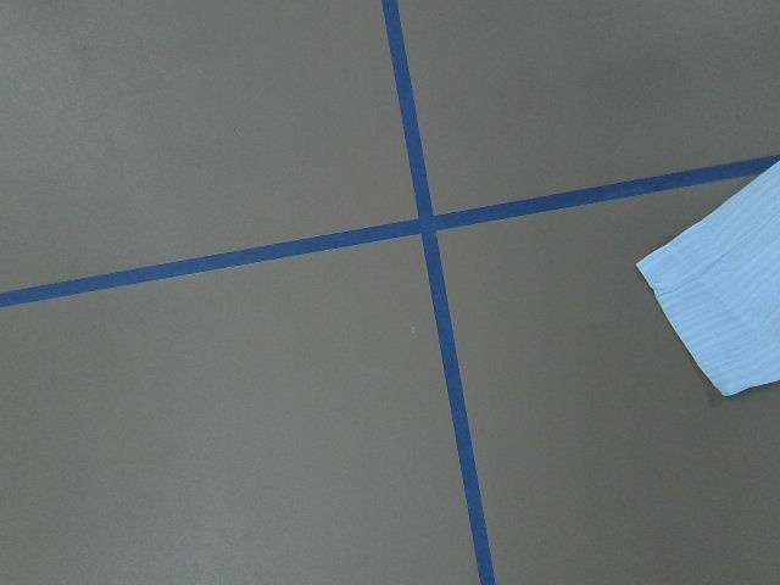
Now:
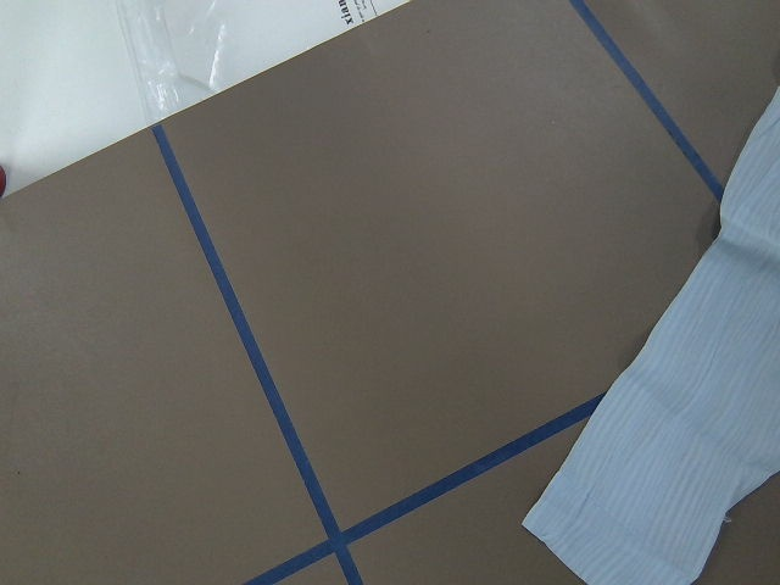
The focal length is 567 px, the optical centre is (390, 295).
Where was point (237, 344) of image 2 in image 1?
out of view
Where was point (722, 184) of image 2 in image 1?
out of view
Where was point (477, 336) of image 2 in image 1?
[661, 42]
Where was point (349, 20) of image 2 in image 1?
out of view
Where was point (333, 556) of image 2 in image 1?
[418, 236]
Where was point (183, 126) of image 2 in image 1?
out of view
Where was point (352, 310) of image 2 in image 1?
out of view
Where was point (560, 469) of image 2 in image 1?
[701, 220]
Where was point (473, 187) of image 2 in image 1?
out of view
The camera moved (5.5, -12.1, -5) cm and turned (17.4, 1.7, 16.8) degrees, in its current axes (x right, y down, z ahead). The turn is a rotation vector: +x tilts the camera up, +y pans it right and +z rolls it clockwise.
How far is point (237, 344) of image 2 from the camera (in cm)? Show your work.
Match in image 1: out of view, so can't triangulate
Depth by eye ≈ 46.6 cm
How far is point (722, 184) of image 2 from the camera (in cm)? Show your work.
Match in image 1: out of view, so can't triangulate
Depth by eye ≈ 47.0 cm
